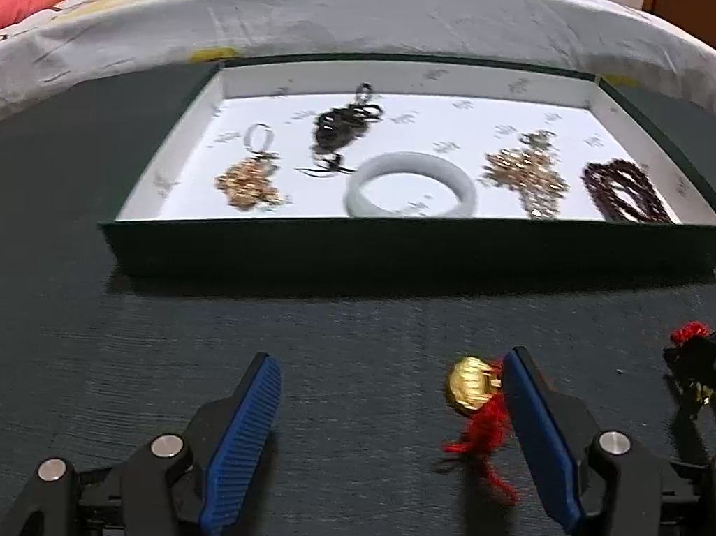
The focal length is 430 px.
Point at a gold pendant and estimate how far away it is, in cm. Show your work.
Position in the image: (473, 380)
Edge pixels: (449, 403), (489, 365)
Apparent size = sqrt((489 - 449)^2 + (403 - 365)^2) = 55 px
Actual size: about 2.0 cm
Distance from the camera = focal length * actual size / apparent size = 430 * 2.0 / 55 = 15.6 cm
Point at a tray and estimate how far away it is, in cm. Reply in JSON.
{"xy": [174, 226], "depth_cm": 15.7}
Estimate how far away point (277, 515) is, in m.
0.113
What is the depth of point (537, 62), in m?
0.507
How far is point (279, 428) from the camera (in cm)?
13.6
